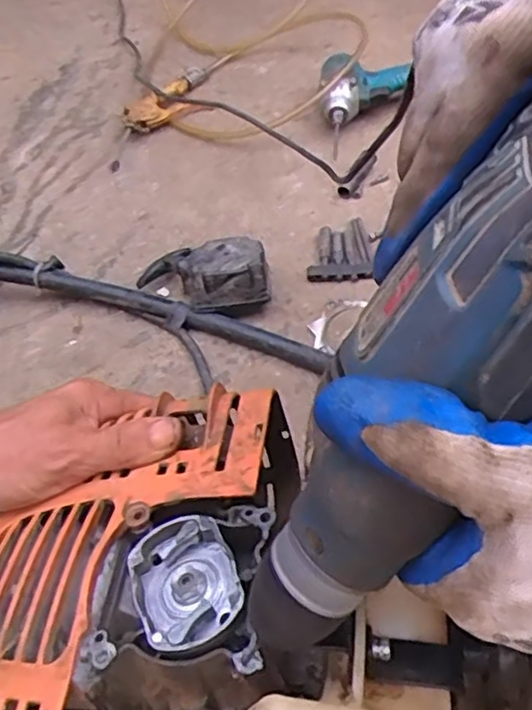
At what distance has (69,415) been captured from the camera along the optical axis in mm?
380

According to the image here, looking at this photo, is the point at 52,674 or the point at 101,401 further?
the point at 101,401

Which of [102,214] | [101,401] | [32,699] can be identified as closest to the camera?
[32,699]

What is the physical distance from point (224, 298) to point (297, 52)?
562mm

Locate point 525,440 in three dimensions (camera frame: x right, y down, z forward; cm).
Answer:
(7.3, 2.4, 18.8)

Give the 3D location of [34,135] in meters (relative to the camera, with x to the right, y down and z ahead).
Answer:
(-0.349, -0.331, 0.998)

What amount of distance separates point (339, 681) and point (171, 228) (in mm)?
625

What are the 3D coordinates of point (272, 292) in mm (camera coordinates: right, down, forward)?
(7, -68, 729)

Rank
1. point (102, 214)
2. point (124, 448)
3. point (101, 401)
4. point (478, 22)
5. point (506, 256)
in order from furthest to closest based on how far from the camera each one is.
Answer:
point (102, 214)
point (101, 401)
point (124, 448)
point (478, 22)
point (506, 256)

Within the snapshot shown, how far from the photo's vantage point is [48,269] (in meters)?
0.758

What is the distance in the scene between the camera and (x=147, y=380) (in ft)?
2.210

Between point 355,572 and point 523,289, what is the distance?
0.367 ft

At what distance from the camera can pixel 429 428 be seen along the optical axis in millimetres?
191

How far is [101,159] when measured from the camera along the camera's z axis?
0.940 m

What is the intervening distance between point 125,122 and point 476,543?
0.856m

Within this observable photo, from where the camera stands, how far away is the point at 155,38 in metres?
1.114

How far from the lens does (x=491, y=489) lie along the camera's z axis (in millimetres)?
188

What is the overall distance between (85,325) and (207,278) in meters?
0.162

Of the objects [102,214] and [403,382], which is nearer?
[403,382]

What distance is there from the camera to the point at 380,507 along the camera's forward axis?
218mm

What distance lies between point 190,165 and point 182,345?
1.034 feet

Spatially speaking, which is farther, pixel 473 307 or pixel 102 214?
pixel 102 214

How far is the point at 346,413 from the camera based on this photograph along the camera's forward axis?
0.663 ft
